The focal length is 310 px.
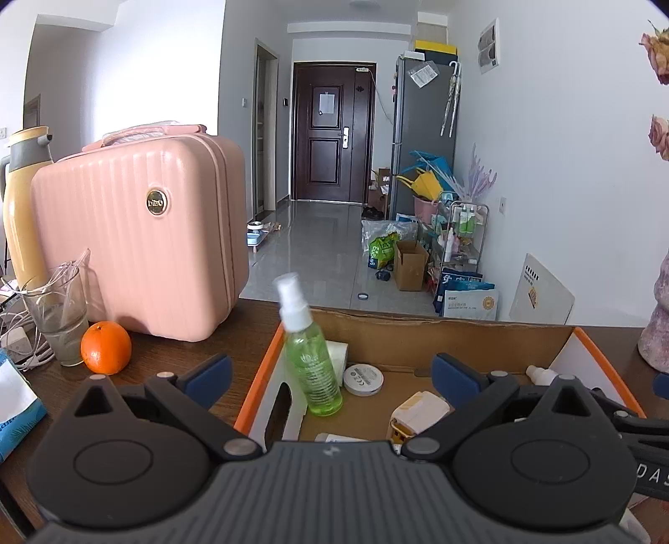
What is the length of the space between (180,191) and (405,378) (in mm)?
294

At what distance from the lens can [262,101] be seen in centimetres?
329.4

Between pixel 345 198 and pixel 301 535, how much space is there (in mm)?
4698

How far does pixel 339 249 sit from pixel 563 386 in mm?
2801

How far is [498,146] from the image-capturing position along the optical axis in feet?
5.102

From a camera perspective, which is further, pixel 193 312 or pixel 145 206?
pixel 193 312

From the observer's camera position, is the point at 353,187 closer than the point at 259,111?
No

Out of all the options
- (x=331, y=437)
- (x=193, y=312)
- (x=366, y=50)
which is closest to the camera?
(x=331, y=437)

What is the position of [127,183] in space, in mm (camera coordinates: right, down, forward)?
(-205, -95, 253)

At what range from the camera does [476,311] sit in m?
1.480

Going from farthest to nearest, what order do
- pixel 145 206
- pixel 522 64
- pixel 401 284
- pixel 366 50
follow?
pixel 366 50
pixel 401 284
pixel 522 64
pixel 145 206

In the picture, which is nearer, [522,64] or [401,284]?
[522,64]

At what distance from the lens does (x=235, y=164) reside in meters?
0.339

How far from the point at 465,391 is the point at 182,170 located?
0.277 metres

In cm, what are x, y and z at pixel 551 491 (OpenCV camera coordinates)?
(4.1, 3.9, 3.7)

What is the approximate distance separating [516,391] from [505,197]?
172.4 centimetres

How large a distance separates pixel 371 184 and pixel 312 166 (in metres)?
0.899

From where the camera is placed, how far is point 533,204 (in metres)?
1.181

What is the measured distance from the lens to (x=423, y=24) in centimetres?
246.9

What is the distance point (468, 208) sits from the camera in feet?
5.516

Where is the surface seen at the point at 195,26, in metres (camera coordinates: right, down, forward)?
(-1.170, -2.142, 1.810)

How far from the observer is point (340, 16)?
2985mm

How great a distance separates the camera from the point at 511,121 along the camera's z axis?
4.381 feet
